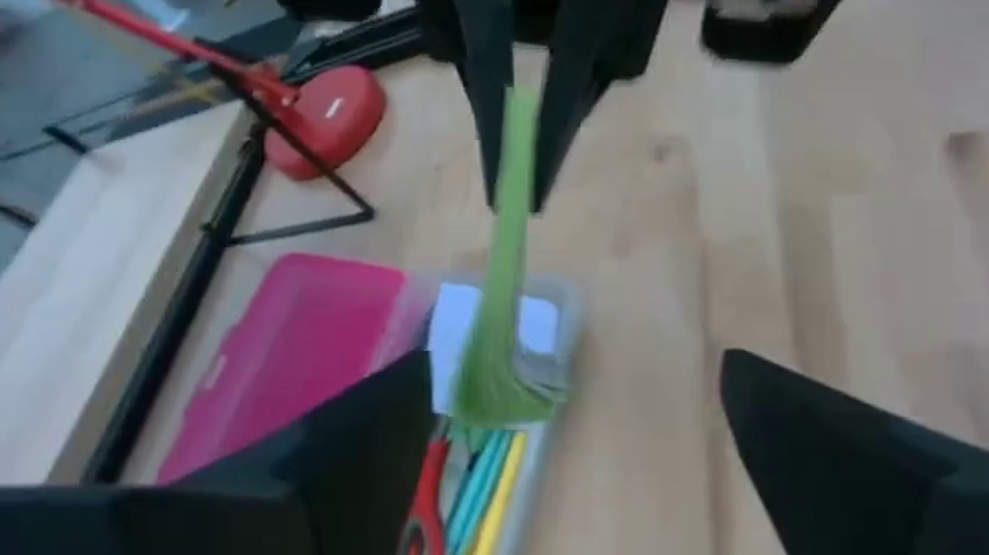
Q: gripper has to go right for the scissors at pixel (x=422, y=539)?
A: No.
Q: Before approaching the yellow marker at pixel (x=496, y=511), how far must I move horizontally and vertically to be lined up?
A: Left by 30 mm, then down by 160 mm.
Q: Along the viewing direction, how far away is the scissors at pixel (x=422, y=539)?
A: 296 mm.
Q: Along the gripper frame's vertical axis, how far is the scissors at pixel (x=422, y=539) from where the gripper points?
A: Down by 180 mm.
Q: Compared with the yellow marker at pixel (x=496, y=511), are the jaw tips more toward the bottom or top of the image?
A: Top.
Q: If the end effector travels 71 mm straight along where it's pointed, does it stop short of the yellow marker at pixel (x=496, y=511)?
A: Yes.
